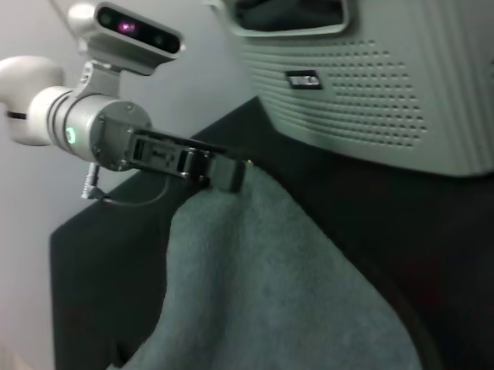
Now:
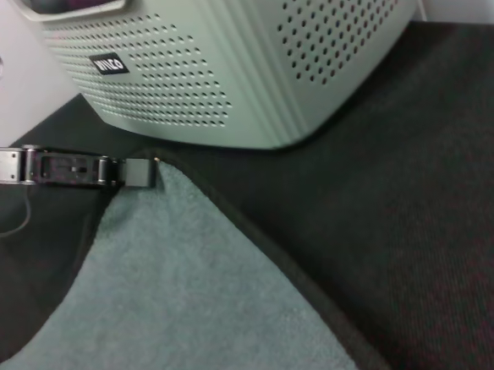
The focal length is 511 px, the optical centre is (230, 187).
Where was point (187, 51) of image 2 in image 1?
[394, 76]
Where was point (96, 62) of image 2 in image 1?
[289, 77]
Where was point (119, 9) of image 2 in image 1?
[334, 33]
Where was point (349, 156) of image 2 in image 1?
out of view
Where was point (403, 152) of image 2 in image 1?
out of view
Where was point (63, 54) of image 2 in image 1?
[257, 66]
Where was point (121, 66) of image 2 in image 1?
[316, 83]
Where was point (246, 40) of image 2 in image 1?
[460, 71]
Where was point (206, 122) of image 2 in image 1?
[392, 143]
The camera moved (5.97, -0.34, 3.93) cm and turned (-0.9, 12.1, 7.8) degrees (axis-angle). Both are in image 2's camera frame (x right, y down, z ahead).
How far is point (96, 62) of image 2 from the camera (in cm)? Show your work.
Match in image 1: (289, 77)
Lens distortion: small
Corrected for the turn = (289, 77) rotated by (0.9, -12.1, -7.8) degrees = (165, 69)
Disparity in x = 165 − 96 = 69 px
Pixels from centre = 165 − 230 = -65 px
Depth = (focal length × move right − pixels from centre × move ahead) ÷ disparity = (511 × 5.97 − (-65) × 3.93) ÷ 69 = (3050.67 − (-255.45)) ÷ 69 = 3306.12 ÷ 69 = 47.9 cm
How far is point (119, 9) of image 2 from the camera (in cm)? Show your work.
Match in image 1: (334, 33)
Lens distortion: small
Corrected for the turn = (334, 33) rotated by (0.9, -12.1, -7.8) degrees = (203, 21)
Disparity in x = 203 − 119 = 84 px
Pixels from centre = 203 − 230 = -27 px
Depth = (focal length × move right − pixels from centre × move ahead) ÷ disparity = (511 × 5.97 − (-27) × 3.93) ÷ 84 = (3050.67 − (-106.11)) ÷ 84 = 3156.78 ÷ 84 = 37.6 cm
